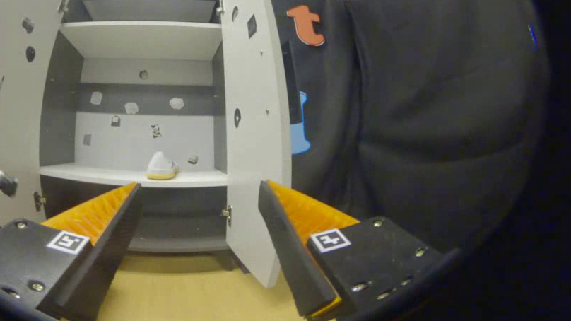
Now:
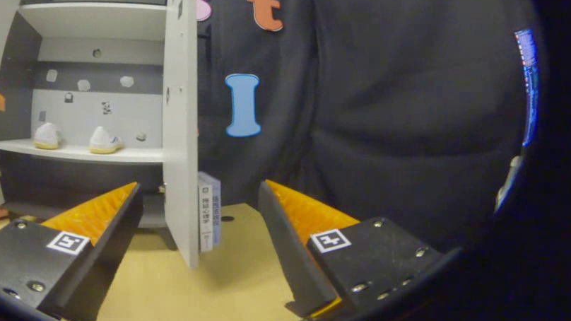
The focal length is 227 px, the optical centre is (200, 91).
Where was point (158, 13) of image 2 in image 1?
[209, 31]
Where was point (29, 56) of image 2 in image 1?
[71, 77]
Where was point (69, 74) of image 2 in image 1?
[115, 96]
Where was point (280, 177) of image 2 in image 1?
[329, 192]
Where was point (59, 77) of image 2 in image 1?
[104, 99]
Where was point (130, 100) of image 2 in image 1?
[180, 122]
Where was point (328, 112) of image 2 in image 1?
[373, 124]
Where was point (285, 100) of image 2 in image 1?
[332, 114]
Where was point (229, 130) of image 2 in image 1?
hidden
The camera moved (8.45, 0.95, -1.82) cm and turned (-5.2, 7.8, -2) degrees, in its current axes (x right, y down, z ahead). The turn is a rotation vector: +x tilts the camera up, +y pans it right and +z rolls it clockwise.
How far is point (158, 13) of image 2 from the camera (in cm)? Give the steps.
Same point in image 1: (209, 31)
Lens distortion: too large to triangulate
Depth by eye ≈ 66.9 cm
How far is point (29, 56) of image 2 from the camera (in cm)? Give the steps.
Same point in image 1: (71, 77)
Lens distortion: too large to triangulate
Depth by eye ≈ 66.2 cm
